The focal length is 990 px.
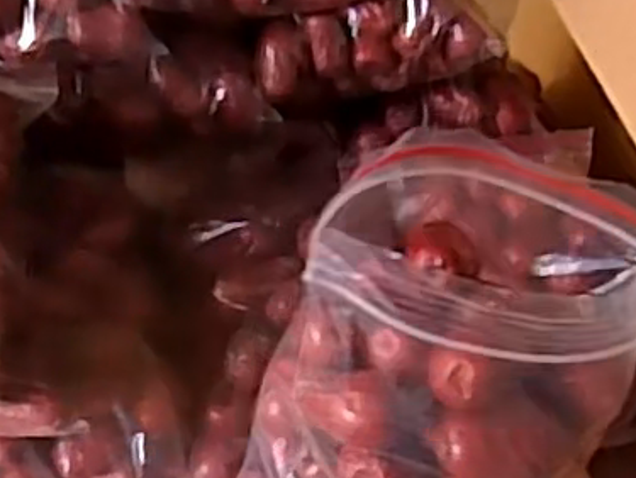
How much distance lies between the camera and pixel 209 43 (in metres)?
0.434

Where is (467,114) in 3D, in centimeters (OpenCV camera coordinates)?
(7.2, -6.0, 49.2)

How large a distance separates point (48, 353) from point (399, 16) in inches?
8.57

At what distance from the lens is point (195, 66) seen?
433mm

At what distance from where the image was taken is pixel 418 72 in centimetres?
46.5

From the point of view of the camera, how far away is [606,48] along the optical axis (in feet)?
1.378

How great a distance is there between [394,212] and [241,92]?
0.089 meters

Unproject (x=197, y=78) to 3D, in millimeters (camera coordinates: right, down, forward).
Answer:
(-52, -69, 434)

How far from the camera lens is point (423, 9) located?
0.443 metres

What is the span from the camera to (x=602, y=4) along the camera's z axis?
0.432m

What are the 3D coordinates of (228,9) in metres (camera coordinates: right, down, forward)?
(-0.038, -0.094, 0.418)

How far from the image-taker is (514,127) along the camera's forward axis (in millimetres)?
505

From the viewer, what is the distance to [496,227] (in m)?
0.426

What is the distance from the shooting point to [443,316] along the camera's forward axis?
8.58 inches

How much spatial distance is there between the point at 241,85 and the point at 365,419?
22.8cm
